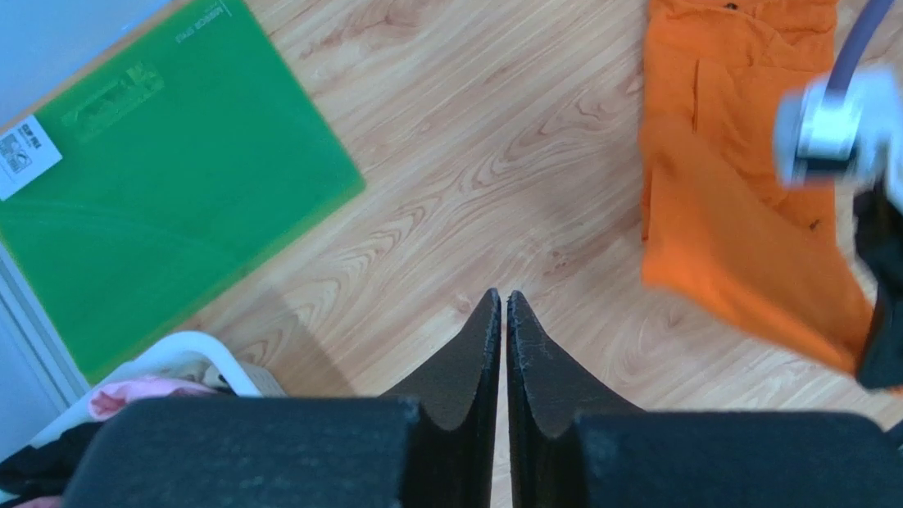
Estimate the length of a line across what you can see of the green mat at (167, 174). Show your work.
Actual span ≈ 31.8 cm
Opposite edges: (23, 276), (298, 83)
Span in pixels = √((298 − 23)² + (276 − 83)²) = 336 px
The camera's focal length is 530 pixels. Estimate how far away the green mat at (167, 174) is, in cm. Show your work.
Distance = focal length × actual span ÷ span in pixels = 530 × 31.8 ÷ 336 = 50.2 cm
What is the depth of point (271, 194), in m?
0.49
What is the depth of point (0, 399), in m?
0.48
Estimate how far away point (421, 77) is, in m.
0.49
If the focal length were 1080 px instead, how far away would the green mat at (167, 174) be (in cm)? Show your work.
Distance = focal length × actual span ÷ span in pixels = 1080 × 31.8 ÷ 336 = 102.2 cm
